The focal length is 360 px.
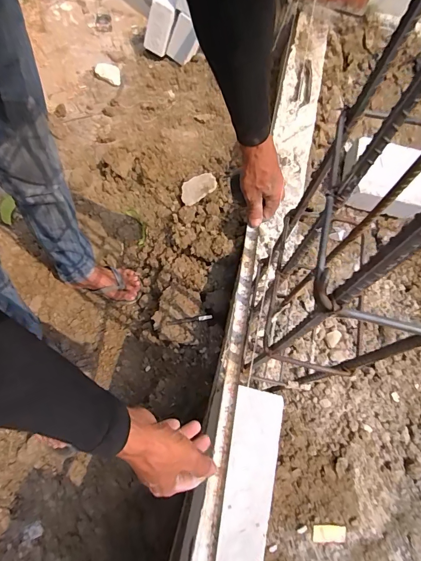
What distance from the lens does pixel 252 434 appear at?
1.793 ft

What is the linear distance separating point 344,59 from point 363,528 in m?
1.421

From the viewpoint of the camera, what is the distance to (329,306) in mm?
229

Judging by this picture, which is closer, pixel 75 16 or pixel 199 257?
pixel 199 257

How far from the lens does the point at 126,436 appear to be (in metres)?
0.345

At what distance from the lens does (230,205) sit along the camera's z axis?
106.6 cm

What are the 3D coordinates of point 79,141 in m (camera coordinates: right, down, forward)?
(-0.498, -0.526, 1.321)

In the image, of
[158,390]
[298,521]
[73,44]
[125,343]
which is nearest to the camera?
[298,521]

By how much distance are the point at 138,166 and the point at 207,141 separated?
0.267 metres

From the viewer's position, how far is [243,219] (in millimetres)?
1044

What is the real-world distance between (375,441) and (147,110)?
1.309 m

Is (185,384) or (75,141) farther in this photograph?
(75,141)

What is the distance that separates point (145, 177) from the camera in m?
1.187

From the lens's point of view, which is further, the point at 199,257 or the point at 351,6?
the point at 351,6

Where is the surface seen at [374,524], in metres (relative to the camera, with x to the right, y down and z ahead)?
(0.326, 0.486, 0.739)

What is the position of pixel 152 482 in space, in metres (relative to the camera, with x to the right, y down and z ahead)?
(-0.062, 0.215, 0.384)

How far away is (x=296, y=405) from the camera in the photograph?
2.509 ft

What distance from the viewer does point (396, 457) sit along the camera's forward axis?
32.63 inches

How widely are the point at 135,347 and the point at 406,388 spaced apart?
0.707 m

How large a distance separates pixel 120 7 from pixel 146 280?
1385 mm

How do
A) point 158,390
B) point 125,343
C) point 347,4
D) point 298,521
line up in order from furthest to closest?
1. point 347,4
2. point 125,343
3. point 158,390
4. point 298,521

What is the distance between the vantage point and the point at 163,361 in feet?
3.042

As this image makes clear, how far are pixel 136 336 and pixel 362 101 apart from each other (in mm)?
821
